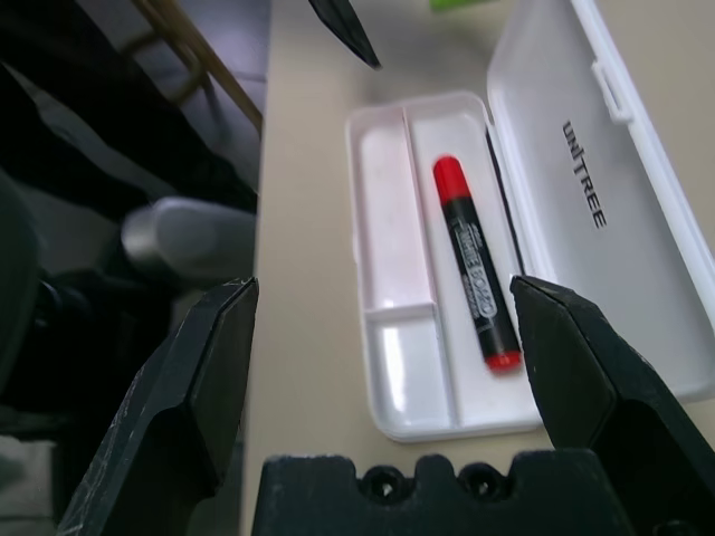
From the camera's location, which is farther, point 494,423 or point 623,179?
point 494,423

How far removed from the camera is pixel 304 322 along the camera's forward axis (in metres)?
0.246

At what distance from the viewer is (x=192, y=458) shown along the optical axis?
0.268 feet

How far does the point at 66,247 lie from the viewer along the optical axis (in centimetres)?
138.1

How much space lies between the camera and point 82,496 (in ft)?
0.205

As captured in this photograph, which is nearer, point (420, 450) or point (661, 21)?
point (420, 450)

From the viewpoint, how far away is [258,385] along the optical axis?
235 mm

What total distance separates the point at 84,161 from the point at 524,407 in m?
1.176

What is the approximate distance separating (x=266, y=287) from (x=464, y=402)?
12.7cm

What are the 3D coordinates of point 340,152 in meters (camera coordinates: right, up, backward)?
(-0.007, 0.076, -0.293)

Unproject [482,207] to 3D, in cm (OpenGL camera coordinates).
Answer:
(7.4, 3.4, -24.8)

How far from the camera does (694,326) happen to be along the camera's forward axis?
0.418ft

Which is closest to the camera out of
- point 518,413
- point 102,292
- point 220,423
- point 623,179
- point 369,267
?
point 220,423

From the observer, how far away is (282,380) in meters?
0.235

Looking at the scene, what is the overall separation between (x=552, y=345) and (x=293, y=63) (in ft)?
1.017

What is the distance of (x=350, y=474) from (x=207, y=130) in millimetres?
1484

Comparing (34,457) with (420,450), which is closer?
(420,450)

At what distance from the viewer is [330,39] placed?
13.43 inches

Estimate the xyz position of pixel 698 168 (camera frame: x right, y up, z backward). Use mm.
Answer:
(189, 54, -236)

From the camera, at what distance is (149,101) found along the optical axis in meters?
0.950

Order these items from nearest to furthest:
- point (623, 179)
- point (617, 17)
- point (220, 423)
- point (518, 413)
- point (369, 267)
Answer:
point (220, 423) < point (623, 179) < point (518, 413) < point (369, 267) < point (617, 17)

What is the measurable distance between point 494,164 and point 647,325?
13.8cm

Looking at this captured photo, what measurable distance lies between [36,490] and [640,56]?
56.87 inches
